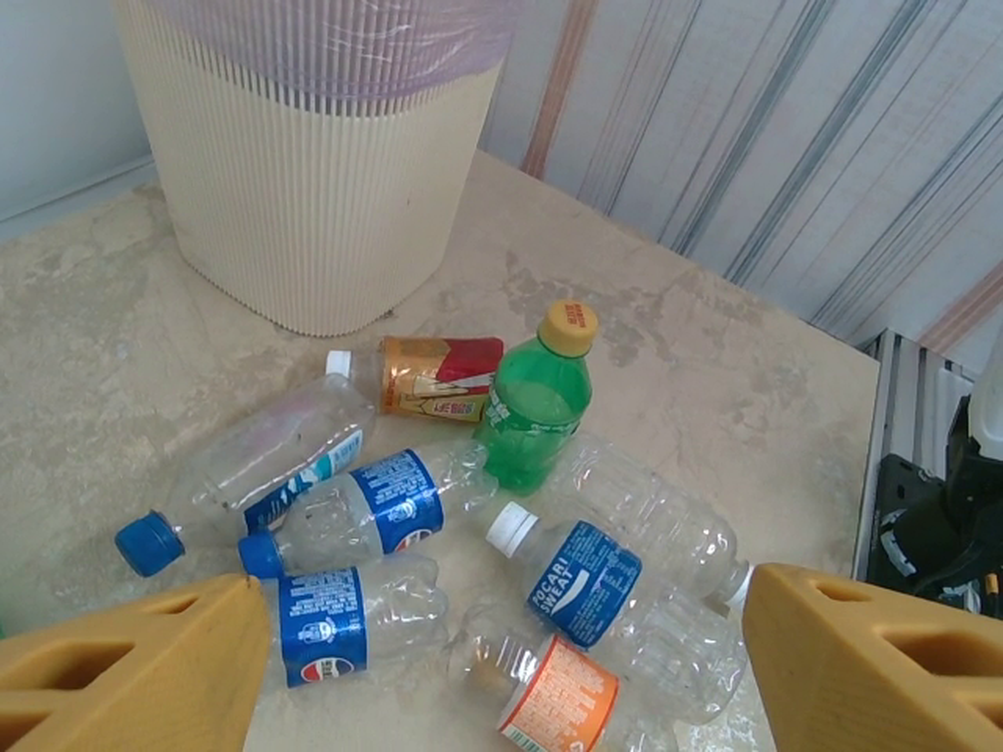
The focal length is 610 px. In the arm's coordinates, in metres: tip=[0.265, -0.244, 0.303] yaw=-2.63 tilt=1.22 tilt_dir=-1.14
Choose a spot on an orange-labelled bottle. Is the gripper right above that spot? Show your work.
Orange-labelled bottle: pixel (552, 715)
Spot straight below the gripper: below the picture
Gap right in the picture: about 0.079 m
Gap up in the picture: about 0.044 m
Picture right, in the arm's axes = (cos(yaw), sin(yaw)) = (cos(-2.63), sin(-2.63)) = (-0.872, -0.490)
Picture up, in the arm's axes = (-sin(yaw), cos(yaw)) = (0.490, -0.872)
Move = gap right * picture right + gap up * picture up = 0.079 * (-0.872, -0.490) + 0.044 * (0.490, -0.872) = (-0.047, -0.077) m
Goal = tip + move = (0.265, -0.244) + (-0.047, -0.077) = (0.218, -0.321) m
Distance to move = sqrt((-0.047)^2 + (-0.077)^2) = 0.090 m
Lined up (within 0.02 m)? 0.090 >= 0.02, so no
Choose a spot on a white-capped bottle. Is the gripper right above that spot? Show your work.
White-capped bottle: pixel (583, 585)
Spot straight below the gripper: below the picture
Gap right in the picture: about 0.099 m
Gap up in the picture: about 0.111 m
Picture right, in the arm's axes = (cos(yaw), sin(yaw)) = (cos(-2.63), sin(-2.63)) = (-0.872, -0.490)
Picture up, in the arm's axes = (-sin(yaw), cos(yaw)) = (0.490, -0.872)
Move = gap right * picture right + gap up * picture up = 0.099 * (-0.872, -0.490) + 0.111 * (0.490, -0.872) = (-0.032, -0.145) m
Goal = tip + move = (0.265, -0.244) + (-0.032, -0.145) = (0.233, -0.389) m
Distance to move = sqrt((-0.032)^2 + (-0.145)^2) = 0.148 m
Lined up (within 0.02 m)? 0.148 >= 0.02, so no
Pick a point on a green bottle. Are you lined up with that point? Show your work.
Green bottle: pixel (530, 415)
Spot straight below the gripper: below the picture
Gap right in the picture: about 0.060 m
Gap up in the picture: about 0.195 m
Picture right, in the arm's axes = (cos(yaw), sin(yaw)) = (cos(-2.63), sin(-2.63)) = (-0.872, -0.490)
Picture up, in the arm's axes = (-sin(yaw), cos(yaw)) = (0.490, -0.872)
Move = gap right * picture right + gap up * picture up = 0.060 * (-0.872, -0.490) + 0.195 * (0.490, -0.872) = (0.043, -0.199) m
Goal = tip + move = (0.265, -0.244) + (0.043, -0.199) = (0.308, -0.443) m
Distance to move = sqrt(0.043^2 + (-0.199)^2) = 0.204 m
Lined up (within 0.02 m)? 0.204 >= 0.02, so no
